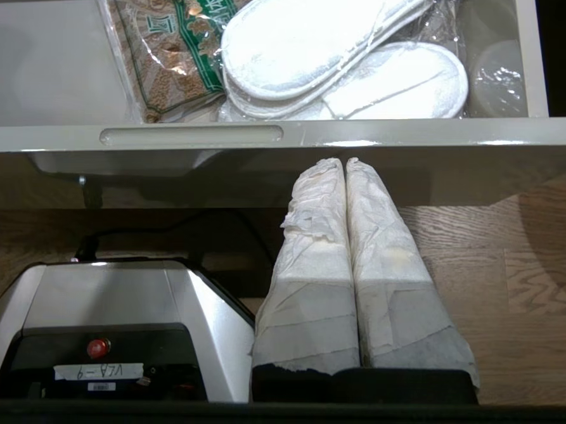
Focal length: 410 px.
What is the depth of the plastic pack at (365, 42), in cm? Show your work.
True size ≈ 25.7 cm
Opposite edges: (221, 45), (463, 41)
Size in pixels = √((463 − 221)² + (45 − 41)²) = 242 px
Depth = focal length × true size ÷ size in pixels = 410 × 25.7 ÷ 242 = 43.5 cm
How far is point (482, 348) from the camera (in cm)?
79.4
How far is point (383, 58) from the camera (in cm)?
43.5
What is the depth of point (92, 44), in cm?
51.7
